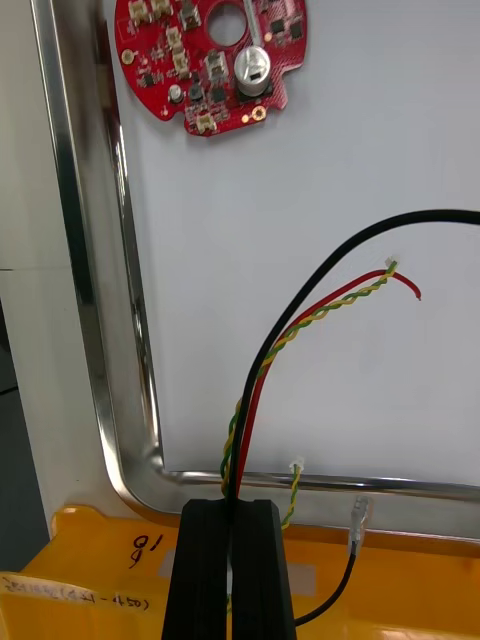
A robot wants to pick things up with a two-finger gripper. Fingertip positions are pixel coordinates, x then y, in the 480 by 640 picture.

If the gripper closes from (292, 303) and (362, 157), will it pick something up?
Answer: No

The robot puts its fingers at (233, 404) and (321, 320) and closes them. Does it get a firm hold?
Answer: Yes

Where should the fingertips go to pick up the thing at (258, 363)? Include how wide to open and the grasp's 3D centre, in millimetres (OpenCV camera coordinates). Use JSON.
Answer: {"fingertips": [[251, 318], [296, 364]], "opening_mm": 25, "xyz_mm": [16, 8, 152]}

